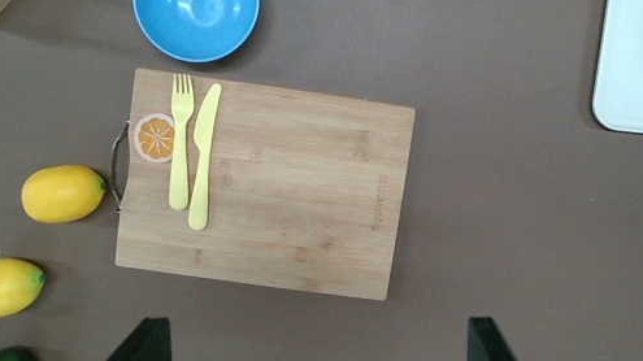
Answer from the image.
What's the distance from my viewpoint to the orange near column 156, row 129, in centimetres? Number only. 58.2
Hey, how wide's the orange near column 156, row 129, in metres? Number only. 0.046
